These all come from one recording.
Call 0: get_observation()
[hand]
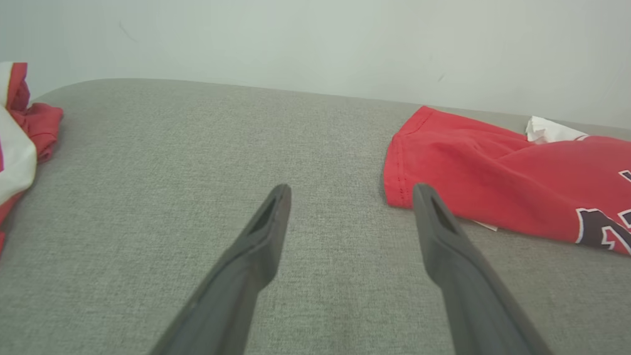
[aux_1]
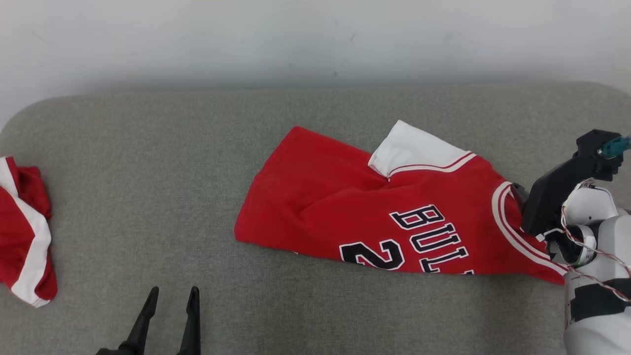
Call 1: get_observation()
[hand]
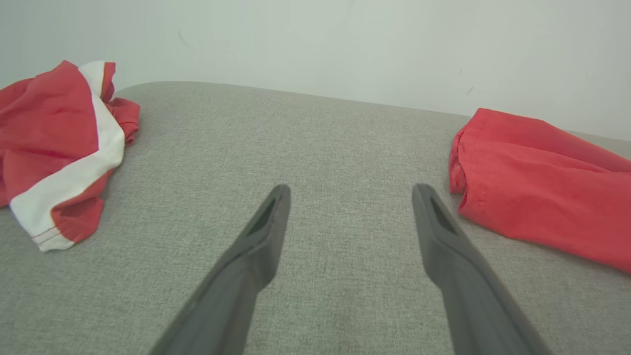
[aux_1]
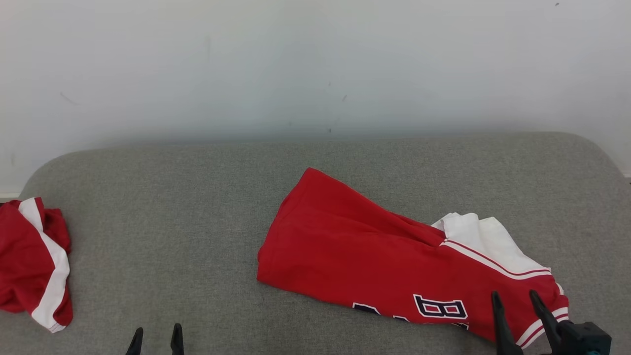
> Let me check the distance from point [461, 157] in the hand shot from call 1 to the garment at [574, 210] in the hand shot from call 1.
My estimate is 10.4 centimetres.
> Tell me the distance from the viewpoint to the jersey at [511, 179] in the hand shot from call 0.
About 22.2 centimetres from the camera.
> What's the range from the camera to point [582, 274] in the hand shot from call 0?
About 19.7 centimetres.
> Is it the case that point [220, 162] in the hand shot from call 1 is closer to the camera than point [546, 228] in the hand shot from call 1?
No
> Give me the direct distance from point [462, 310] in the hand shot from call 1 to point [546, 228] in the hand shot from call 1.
Estimated: 22.0 centimetres.
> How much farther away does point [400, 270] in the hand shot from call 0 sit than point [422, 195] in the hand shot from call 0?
Just about 9.5 centimetres.
